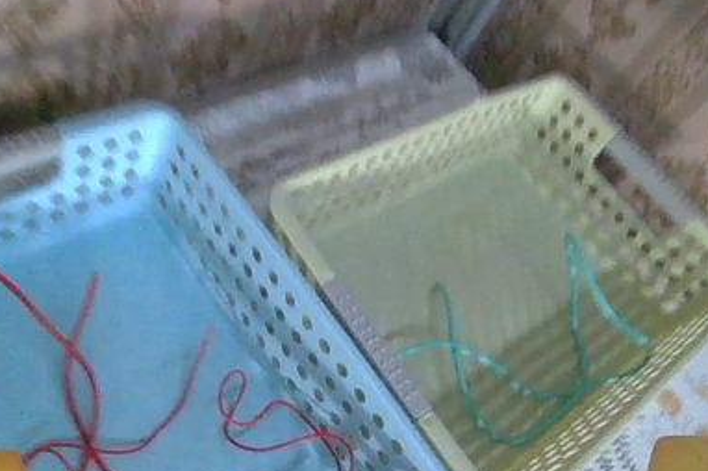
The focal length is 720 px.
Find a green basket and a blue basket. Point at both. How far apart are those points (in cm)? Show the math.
Green basket: at (467, 204), depth ≈ 54.9 cm
Blue basket: at (117, 195), depth ≈ 42.3 cm
Offset in the image plane ≈ 23.0 cm
Depth offset = 54.9 - 42.3 = 12.6 cm
Total distance = √(offset in the image plane² + depth offset²) = √(23.0² + 12.6²) = 26.2 cm
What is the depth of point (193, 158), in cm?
39.2
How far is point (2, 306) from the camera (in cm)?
38.3
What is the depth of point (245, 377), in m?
0.41
